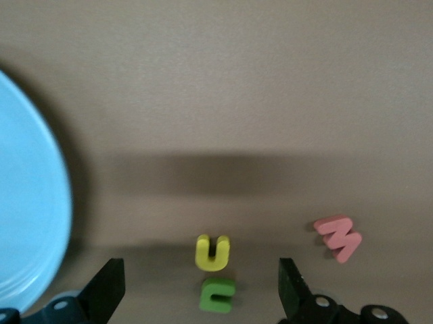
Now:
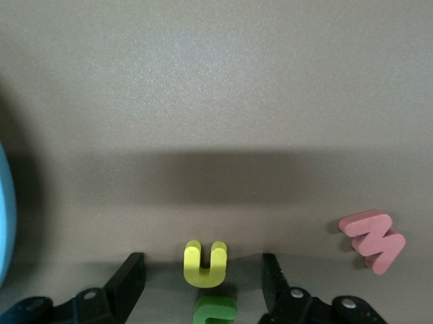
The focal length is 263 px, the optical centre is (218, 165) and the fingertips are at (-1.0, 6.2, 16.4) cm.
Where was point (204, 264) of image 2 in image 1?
[211, 252]
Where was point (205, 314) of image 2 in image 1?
[210, 291]
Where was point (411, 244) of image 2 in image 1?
[365, 241]
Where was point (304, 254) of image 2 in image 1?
[287, 246]
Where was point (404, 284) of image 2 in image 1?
[360, 271]
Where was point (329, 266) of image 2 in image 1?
[306, 257]
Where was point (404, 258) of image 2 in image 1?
[360, 251]
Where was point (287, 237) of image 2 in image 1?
[275, 232]
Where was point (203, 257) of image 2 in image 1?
[211, 247]
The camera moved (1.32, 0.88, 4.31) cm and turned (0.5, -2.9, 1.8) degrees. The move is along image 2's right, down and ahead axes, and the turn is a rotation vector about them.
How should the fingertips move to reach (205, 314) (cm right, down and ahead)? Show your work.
Match in image 1: (210, 291)
Lens distortion: small
Without the rotation = (210, 291) rotated by (-0.5, 2.9, -1.8) degrees = (227, 294)
Disparity in x = 227 - 205 = 22 px
Pixels from centre = 227 - 218 = 9 px
Depth = (focal length · move right - pixels from centre · move ahead) / disparity = (263 · 1.32 - 9 · 4.31) / 22 = (347.16 - 38.79) / 22 = 308.37 / 22 = 14.0 cm
Right of the camera = (x - centre x) · depth / focal length = (205 - 218) · 14.0 / 263 = -0.7 cm
Down from the camera = (y - centre y) · depth / focal length = (314 - 165) · 14.0 / 263 = 7.9 cm
Offset = (right, down, depth) - fingertips = (-0.7, 7.9, 14.0) - (-1.0, 6.2, 16.4) = (0.3, 1.7, -2.4) cm
Between the fingers? maybe
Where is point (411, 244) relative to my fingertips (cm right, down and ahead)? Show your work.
Match in image 1: (365, 241)
Lens distortion: small
Without the rotation = (365, 241) rotated by (-0.5, 2.9, -1.8) degrees = (386, 241)
Disparity in x = 386 - 411 = -25 px
Pixels from centre = 386 - 218 = 168 px
Depth = (focal length · move right - pixels from centre · move ahead) / disparity = (263 · 1.32 - 168 · 4.31) / (-25) = (347.16 - 724.08) / (-25) = -376.92 / (-25) = 15.1 cm
Right of the camera = (x - centre x) · depth / focal length = (411 - 218) · 15.1 / 263 = 11.1 cm
Down from the camera = (y - centre y) · depth / focal length = (244 - 165) · 15.1 / 263 = 4.5 cm
Offset = (right, down, depth) - fingertips = (11.1, 4.5, 15.1) - (-1.0, 6.2, 16.4) = (12.1, -1.7, -1.3) cm
Between the fingers? no
